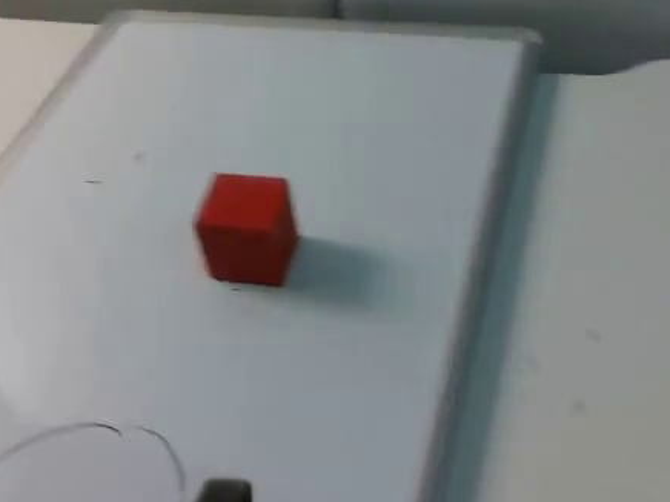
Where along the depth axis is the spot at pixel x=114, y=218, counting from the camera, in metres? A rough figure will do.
About 0.67 m
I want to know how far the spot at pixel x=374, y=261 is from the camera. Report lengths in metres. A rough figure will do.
About 0.60 m
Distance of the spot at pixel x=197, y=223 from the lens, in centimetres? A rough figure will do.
About 57 cm
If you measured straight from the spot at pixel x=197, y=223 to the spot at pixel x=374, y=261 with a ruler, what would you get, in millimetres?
About 116 mm
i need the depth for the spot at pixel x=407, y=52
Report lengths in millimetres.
About 767 mm
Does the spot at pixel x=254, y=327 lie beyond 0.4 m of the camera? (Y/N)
Y
